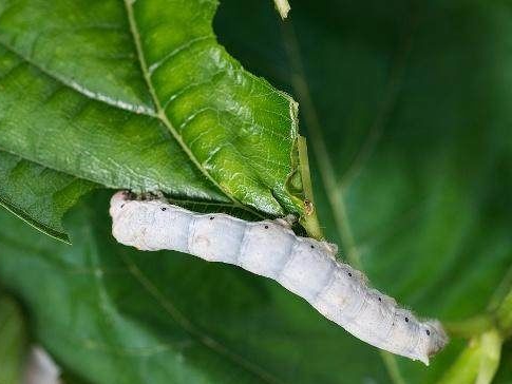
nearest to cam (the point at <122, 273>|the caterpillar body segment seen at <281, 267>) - the caterpillar body segment seen at <281, 267>
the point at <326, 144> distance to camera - 308 millimetres
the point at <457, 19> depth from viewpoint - 319 millimetres
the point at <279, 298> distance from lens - 303 millimetres
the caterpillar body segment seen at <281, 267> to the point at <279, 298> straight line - 72 millimetres
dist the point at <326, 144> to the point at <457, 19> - 47 millimetres
